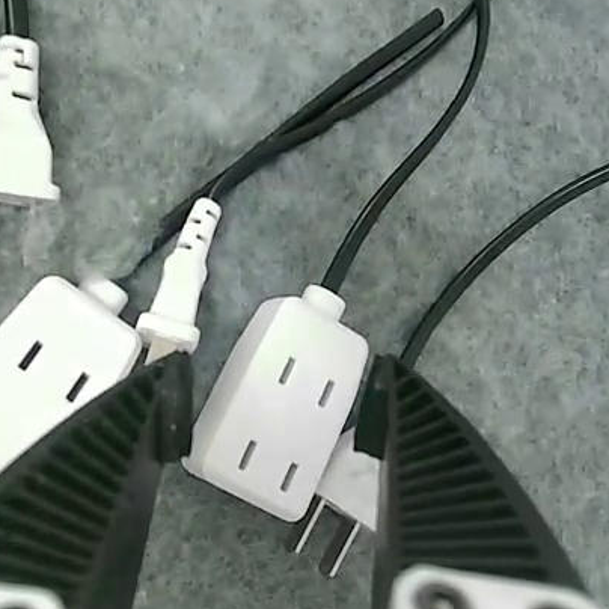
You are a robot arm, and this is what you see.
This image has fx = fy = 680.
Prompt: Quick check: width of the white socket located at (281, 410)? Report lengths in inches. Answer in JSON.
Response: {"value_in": 1.2}

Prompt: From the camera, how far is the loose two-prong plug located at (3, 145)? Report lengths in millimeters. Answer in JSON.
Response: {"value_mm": 147}

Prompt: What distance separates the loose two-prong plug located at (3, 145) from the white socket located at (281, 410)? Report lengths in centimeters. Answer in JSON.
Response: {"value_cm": 8.6}

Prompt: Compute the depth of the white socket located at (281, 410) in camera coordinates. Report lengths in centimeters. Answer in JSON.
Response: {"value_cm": 15.8}

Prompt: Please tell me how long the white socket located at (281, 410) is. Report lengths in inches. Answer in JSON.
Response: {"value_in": 2.2}

